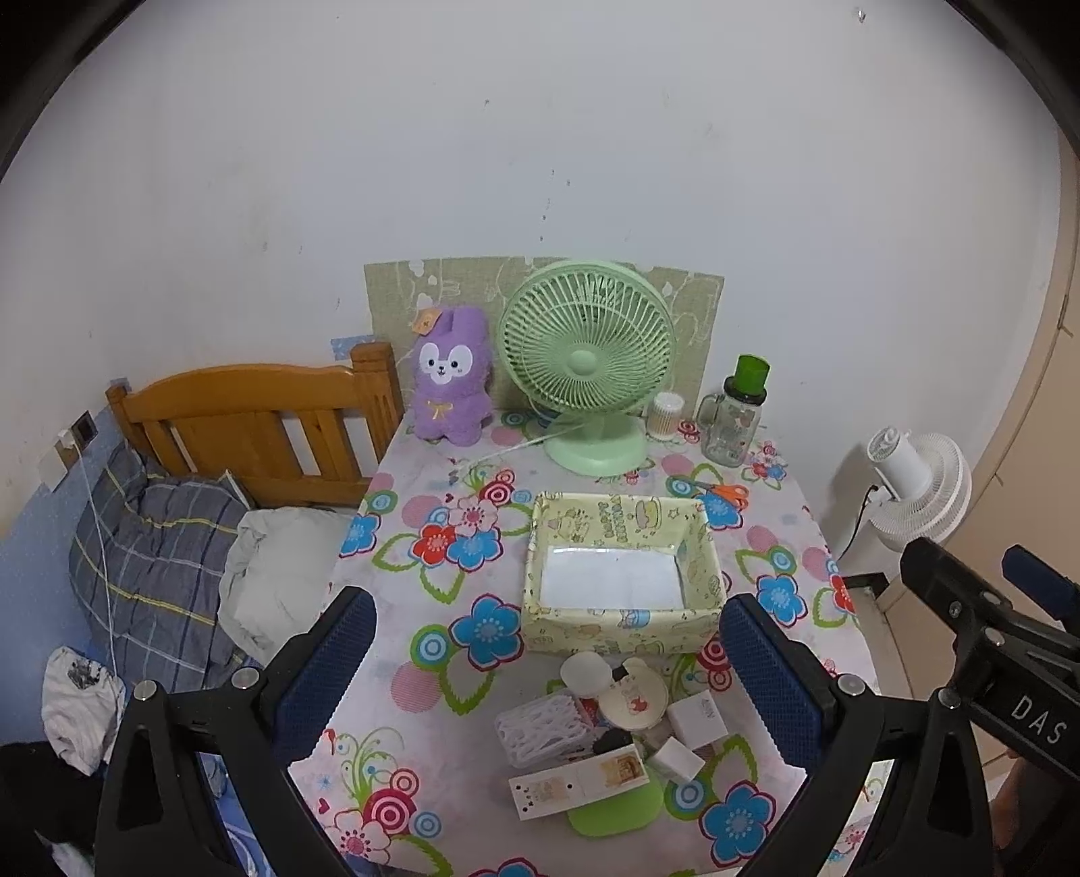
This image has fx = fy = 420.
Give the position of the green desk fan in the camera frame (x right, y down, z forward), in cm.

(4.6, -15.4, 44.3)

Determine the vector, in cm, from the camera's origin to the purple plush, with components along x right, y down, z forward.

(-14.6, -16.5, 62.3)

